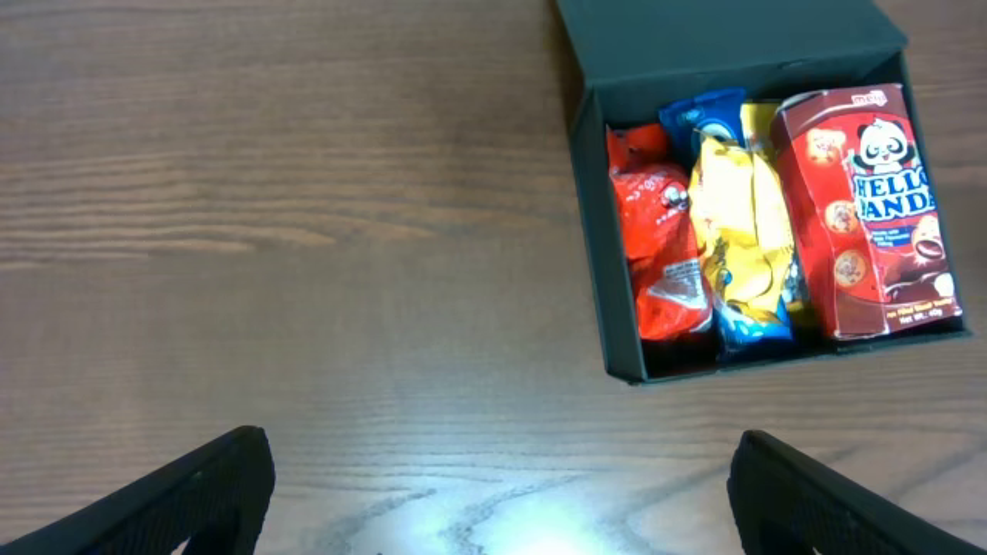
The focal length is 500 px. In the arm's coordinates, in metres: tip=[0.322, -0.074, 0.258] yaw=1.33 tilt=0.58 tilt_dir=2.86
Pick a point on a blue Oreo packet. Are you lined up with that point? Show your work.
Blue Oreo packet: pixel (697, 116)
Where the gripper would land: (485, 370)
Gap right in the image ≈ 0.136 m
Gap up in the image ≈ 0.167 m
Image right, in the arm's axes = (cos(yaw), sin(yaw)) = (cos(1.33), sin(1.33)) = (0.238, 0.971)
Image up, in the arm's axes = (-sin(yaw), cos(yaw)) = (-0.971, 0.238)
Move = gap right × image right + gap up × image up = 0.136 × (0.238, 0.971) + 0.167 × (-0.971, 0.238) = (-0.130, 0.172) m
Target = tip + move = (0.322, -0.074) + (-0.130, 0.172) = (0.192, 0.098) m
Length of the move = √((-0.130)² + 0.172²) = 0.216 m
Lined up (within 0.02 m)? 0.216 ≥ 0.02, so no
